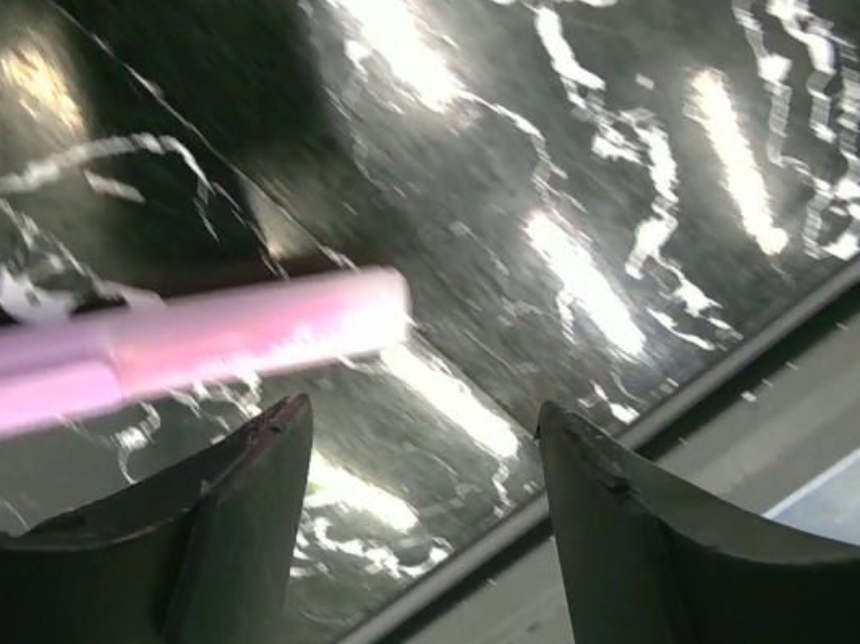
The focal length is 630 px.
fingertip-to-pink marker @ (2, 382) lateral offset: 93 mm left
